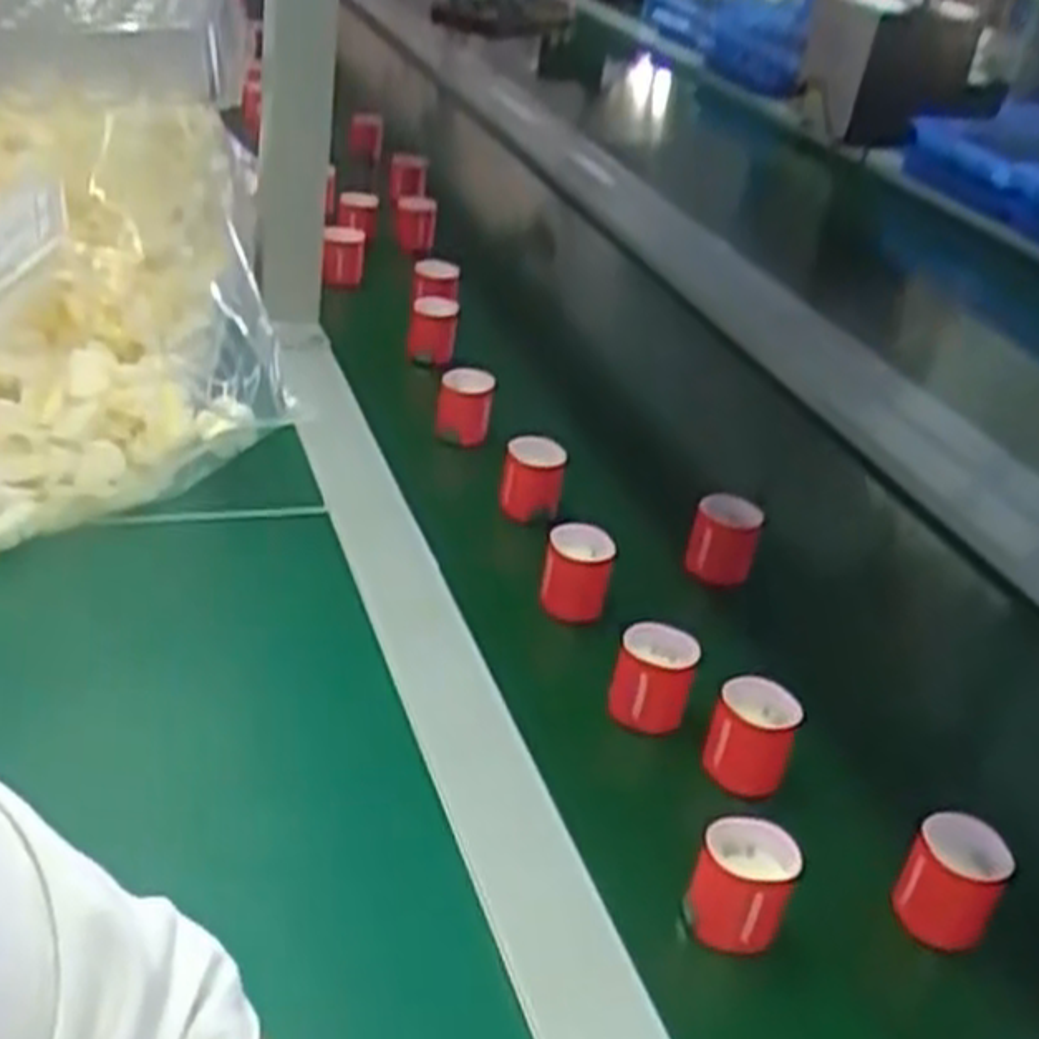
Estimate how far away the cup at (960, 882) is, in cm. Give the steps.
Opposite edges: (981, 819), (920, 943)
Real size ≈ 4.8 cm
Size in the image = √((981 − 920)² + (943 − 819)²) = 138 px
Focal length ≈ 1280 px
Distance = focal length × real size / size in the image = 1280 × 4.8 / 138 = 44.5 cm
